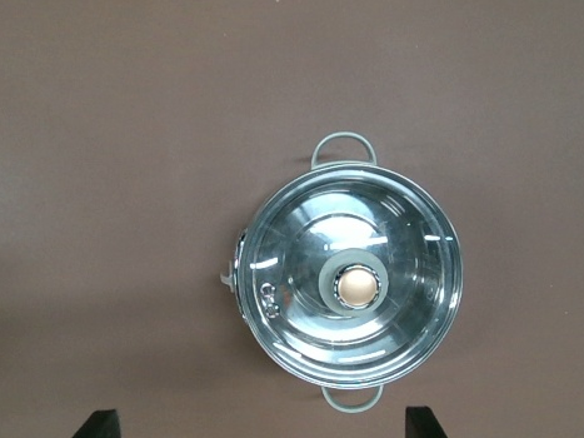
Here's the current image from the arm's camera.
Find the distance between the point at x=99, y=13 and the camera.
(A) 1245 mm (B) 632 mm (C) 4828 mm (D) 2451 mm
B
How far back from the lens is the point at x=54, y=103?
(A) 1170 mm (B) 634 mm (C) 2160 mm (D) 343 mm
B
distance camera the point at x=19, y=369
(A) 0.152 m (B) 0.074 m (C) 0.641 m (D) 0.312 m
C
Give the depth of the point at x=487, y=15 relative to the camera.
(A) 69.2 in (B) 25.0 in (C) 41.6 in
B
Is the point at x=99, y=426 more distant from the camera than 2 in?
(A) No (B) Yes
B
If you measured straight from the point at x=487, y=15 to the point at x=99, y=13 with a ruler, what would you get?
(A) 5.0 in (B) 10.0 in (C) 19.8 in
C
